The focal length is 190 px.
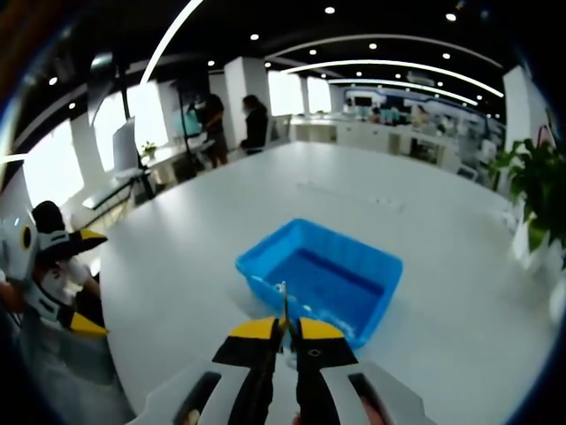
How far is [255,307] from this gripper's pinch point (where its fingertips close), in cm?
11.4

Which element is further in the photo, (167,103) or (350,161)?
(167,103)

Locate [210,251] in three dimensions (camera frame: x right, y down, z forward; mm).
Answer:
(-136, 45, 322)

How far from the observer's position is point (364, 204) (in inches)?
15.90

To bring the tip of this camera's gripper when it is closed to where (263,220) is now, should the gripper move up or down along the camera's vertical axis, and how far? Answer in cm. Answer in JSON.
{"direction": "up", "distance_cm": 7.4}

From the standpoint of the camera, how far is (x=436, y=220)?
32.5cm

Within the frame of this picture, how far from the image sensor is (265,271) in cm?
25.9

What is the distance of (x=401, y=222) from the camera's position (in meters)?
0.34

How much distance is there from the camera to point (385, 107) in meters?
3.33

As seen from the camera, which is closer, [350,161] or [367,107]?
[350,161]

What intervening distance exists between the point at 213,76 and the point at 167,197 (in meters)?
3.57

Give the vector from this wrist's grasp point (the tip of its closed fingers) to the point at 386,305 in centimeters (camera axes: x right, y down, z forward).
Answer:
(9.3, 1.5, 2.5)

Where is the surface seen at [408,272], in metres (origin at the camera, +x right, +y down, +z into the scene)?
(0.187, 0.070, 0.235)

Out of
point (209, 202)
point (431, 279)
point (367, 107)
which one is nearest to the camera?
point (431, 279)

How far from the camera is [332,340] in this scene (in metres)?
0.07

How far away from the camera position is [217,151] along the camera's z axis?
1.97 m

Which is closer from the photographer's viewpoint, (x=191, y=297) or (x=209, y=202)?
(x=191, y=297)

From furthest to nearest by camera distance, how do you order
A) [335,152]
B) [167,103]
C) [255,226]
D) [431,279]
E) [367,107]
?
1. [367,107]
2. [167,103]
3. [335,152]
4. [255,226]
5. [431,279]

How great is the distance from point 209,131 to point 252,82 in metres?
1.77

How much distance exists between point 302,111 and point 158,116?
3363 millimetres

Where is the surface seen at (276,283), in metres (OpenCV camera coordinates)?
(-0.012, 0.079, 0.249)

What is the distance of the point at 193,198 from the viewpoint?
53.2cm

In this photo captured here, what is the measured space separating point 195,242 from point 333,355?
0.35m

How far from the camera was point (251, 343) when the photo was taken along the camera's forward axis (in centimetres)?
7.2

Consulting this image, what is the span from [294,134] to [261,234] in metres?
2.82

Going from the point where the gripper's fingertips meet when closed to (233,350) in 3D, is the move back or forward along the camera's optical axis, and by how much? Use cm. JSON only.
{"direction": "back", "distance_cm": 6.0}

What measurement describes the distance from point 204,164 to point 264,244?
207.2cm
